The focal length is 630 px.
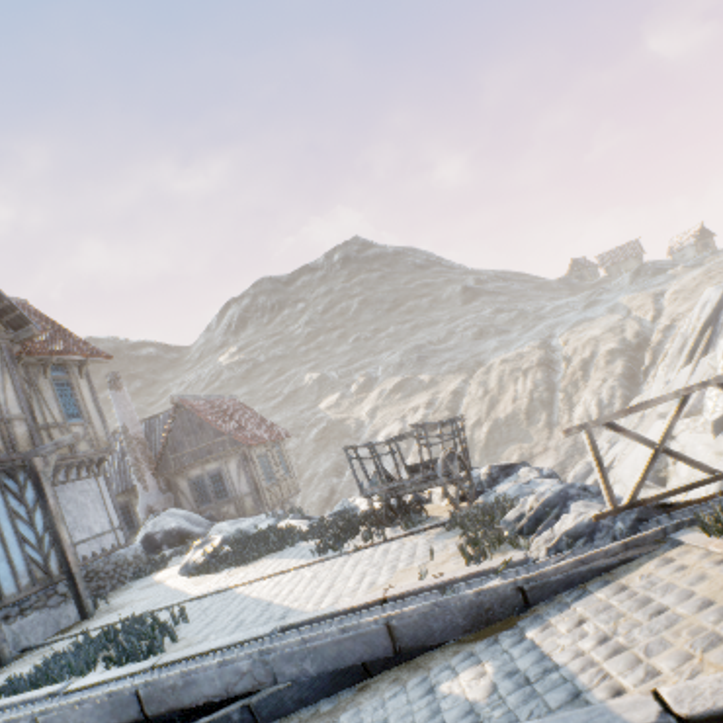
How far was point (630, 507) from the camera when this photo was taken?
671 cm

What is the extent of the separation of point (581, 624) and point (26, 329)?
1443cm

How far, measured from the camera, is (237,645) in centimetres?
698

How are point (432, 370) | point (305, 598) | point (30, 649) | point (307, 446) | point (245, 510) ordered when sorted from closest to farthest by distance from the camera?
point (305, 598) → point (30, 649) → point (245, 510) → point (307, 446) → point (432, 370)

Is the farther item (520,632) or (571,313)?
(571,313)

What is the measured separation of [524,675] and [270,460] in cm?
2502

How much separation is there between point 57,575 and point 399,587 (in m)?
10.2

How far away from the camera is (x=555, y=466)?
4663cm

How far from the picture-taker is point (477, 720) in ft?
15.2

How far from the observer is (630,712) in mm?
3226

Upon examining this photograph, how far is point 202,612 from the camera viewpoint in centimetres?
992

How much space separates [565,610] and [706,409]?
1207 inches

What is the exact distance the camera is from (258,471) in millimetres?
27017

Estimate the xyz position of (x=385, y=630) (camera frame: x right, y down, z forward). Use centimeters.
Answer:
(25, 291, 640)

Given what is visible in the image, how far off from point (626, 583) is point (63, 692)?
265 inches

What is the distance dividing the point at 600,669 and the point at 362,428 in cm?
6432

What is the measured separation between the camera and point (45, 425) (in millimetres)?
16567

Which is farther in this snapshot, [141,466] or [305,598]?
[141,466]

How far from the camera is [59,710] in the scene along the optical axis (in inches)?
268

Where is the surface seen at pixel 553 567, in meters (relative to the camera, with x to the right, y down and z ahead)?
(1.92, 2.12, 6.26)

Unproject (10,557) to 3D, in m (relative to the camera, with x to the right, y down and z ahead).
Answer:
(-7.61, 4.28, 12.45)

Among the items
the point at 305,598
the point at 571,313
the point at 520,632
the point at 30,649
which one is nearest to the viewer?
the point at 520,632

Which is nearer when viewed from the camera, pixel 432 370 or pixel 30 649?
pixel 30 649
